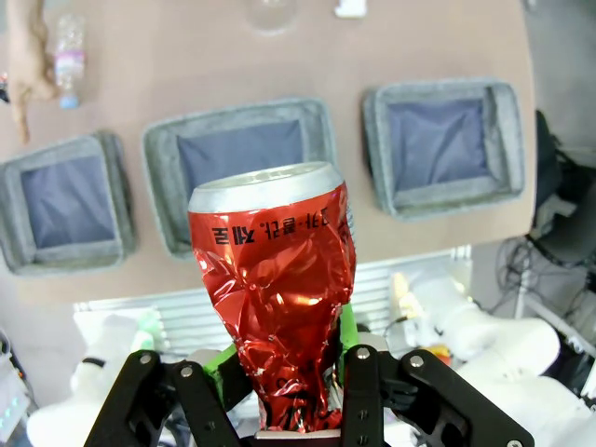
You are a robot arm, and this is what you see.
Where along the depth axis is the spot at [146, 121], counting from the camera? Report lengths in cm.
It's about 52.1 cm away.
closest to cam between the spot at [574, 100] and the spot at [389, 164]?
The spot at [389, 164], by the look of it.
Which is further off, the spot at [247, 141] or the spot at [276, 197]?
The spot at [247, 141] is the farther one.
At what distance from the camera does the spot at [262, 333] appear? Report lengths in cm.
About 9.8 cm from the camera.
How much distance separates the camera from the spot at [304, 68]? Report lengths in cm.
About 52.5 cm from the camera.
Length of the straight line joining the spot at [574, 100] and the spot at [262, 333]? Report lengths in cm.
238.6 cm
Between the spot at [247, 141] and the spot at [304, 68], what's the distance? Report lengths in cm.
It's about 15.6 cm.
